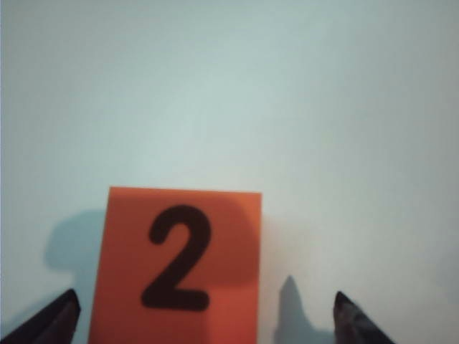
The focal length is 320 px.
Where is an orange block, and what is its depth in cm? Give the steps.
Pixel: (177, 276)
Endpoints: (99, 265), (258, 271)
Apparent size = √((258 - 99)² + (271 - 265)²) = 159 px
Actual size ≈ 5.0 cm
Depth = focal length · actual size / apparent size = 320 · 5.0 / 159 = 10.1 cm
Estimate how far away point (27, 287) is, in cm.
15.3
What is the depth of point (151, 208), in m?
0.106
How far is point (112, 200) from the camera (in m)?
0.107
